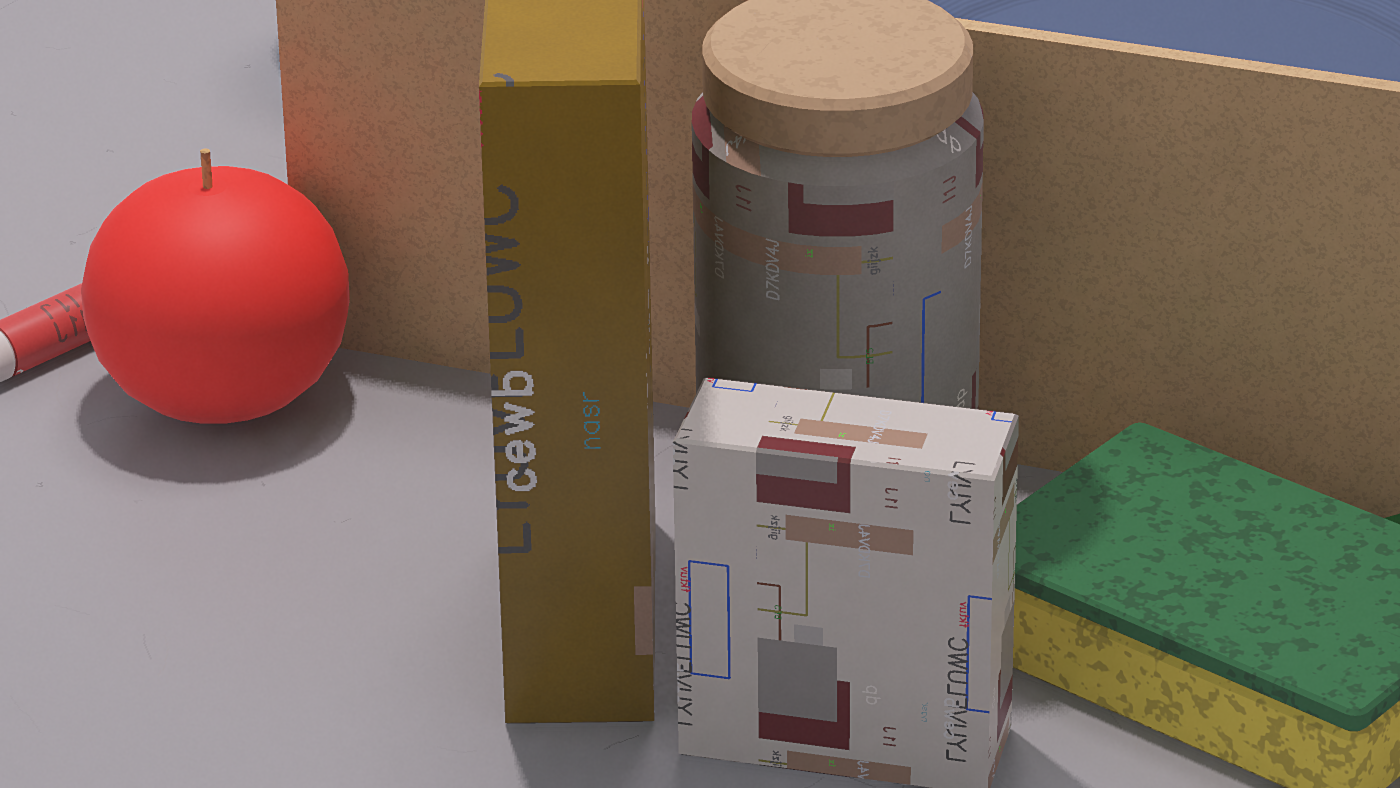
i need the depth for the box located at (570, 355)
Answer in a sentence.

The box located at (570, 355) sits about 107.9 centimeters away.

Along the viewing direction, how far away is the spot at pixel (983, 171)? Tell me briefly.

118.6 centimeters.

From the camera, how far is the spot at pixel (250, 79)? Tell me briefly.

141.1 centimeters from the camera.

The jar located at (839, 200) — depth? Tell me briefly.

Looks like 111.3 centimeters.

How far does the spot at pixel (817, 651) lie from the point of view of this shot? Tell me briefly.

Looks like 109.4 centimeters.

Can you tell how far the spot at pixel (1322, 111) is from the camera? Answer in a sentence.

Its depth is about 114.6 centimeters.

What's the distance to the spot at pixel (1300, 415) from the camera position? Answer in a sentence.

It's roughly 119.0 centimeters from the lens.

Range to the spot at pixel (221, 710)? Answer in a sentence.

It's about 113.7 centimeters away.

